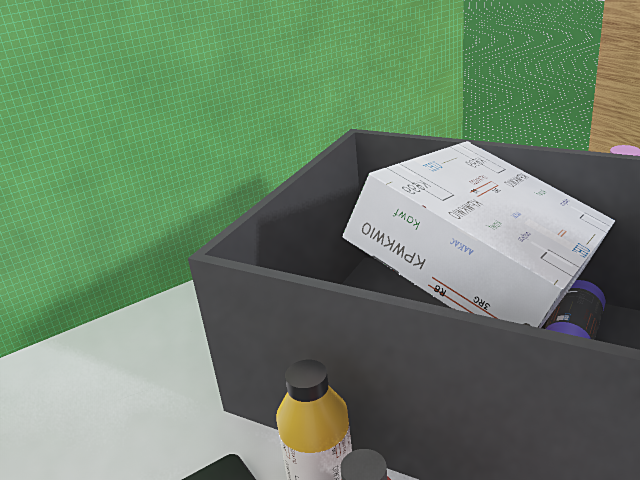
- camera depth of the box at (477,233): 48.0 centimetres
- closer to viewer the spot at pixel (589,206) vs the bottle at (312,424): the bottle at (312,424)
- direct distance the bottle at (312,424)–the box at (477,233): 18.1 centimetres
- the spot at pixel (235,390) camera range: 59.6 centimetres
